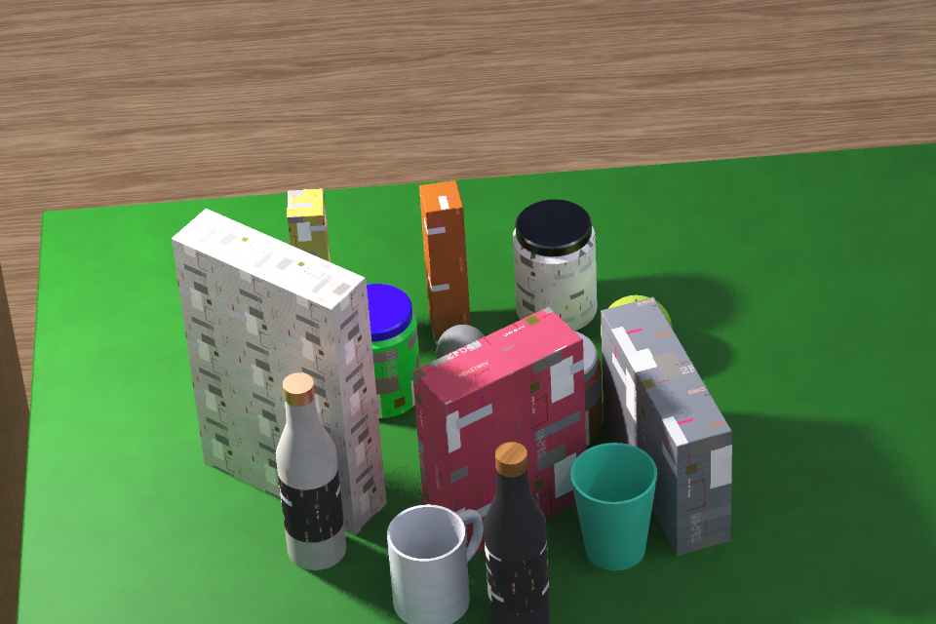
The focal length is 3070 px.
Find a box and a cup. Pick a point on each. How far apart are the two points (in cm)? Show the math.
Box: at (498, 409), depth ≈ 300.0 cm
Cup: at (614, 502), depth ≈ 300.3 cm
Difference in the image plane ≈ 14.6 cm
Depth difference = 300.3 - 300.0 = 0.3 cm
Total distance = √(difference in the image plane² + depth difference²) = √(14.6² + 0.3²) = 14.6 cm
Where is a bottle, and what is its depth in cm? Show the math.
Pixel: (309, 481)
Edge pixels: (278, 474), (338, 467)
Span in pixels = √((338 - 278)² + (474 - 467)²) = 60 px
True span ≈ 6.0 cm
Distance = focal length × true span / span in pixels = 3070 × 6.0 / 60 = 307.0 cm
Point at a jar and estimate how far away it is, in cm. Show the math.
Pixel: (556, 261)
Edge pixels: (514, 266), (595, 264)
Span in pixels = √((595 - 514)² + (266 - 264)²) = 81 px
True span ≈ 8.7 cm
Distance = focal length × true span / span in pixels = 3070 × 8.7 / 81 = 329.7 cm
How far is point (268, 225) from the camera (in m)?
3.510
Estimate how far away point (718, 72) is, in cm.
486.3
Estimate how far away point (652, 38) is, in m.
4.938
